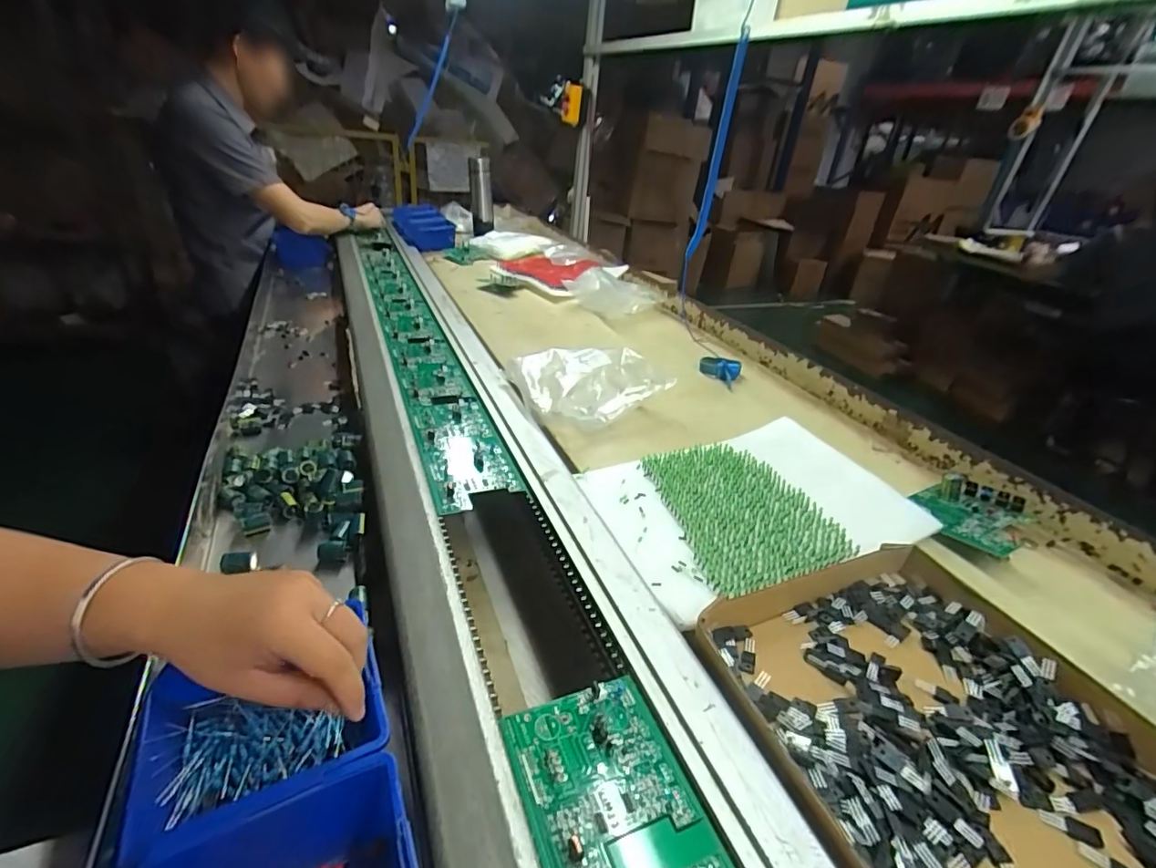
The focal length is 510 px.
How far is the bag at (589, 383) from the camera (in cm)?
68.4
